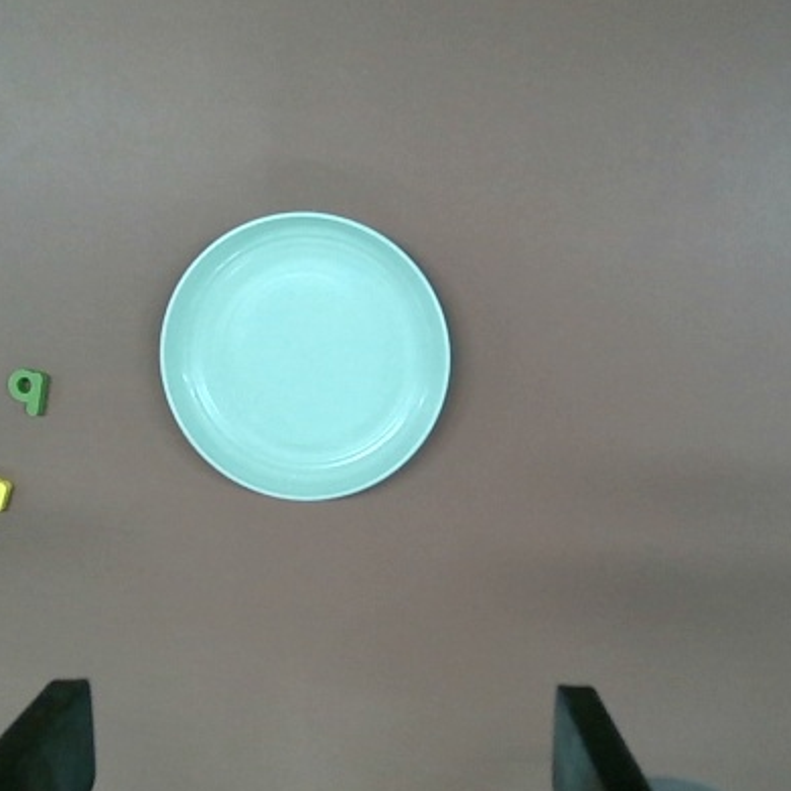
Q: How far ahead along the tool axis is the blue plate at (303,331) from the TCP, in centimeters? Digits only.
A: 40.1
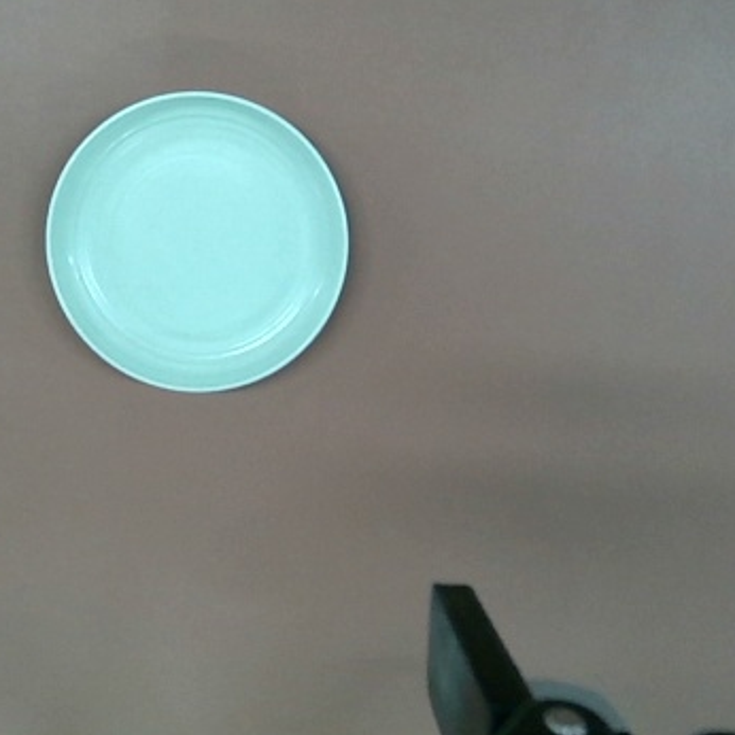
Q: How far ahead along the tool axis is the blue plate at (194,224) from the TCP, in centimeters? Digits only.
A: 40.4
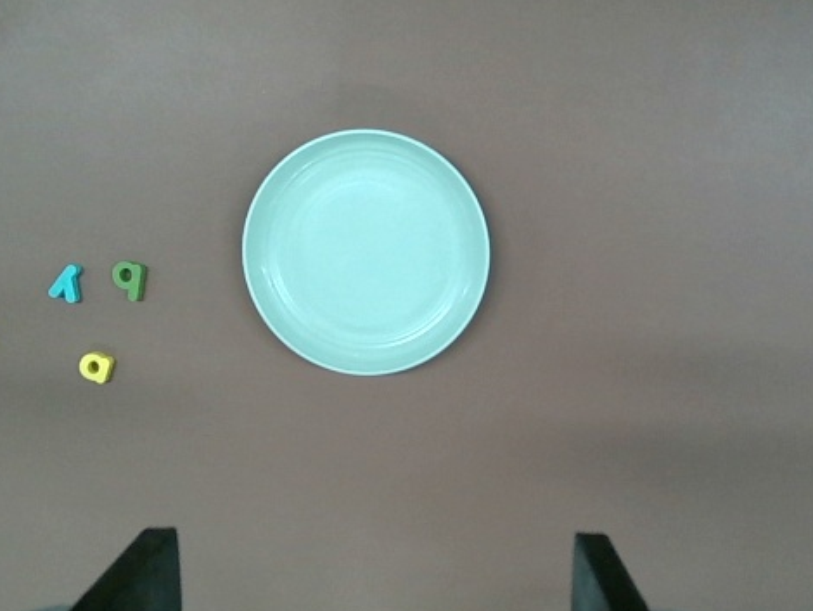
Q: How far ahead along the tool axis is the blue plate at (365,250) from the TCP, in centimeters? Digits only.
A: 40.3
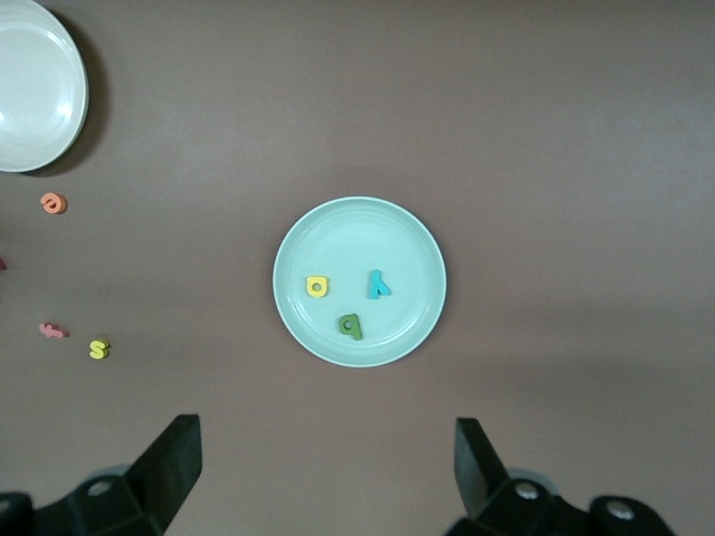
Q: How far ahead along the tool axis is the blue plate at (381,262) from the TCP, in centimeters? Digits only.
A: 34.9
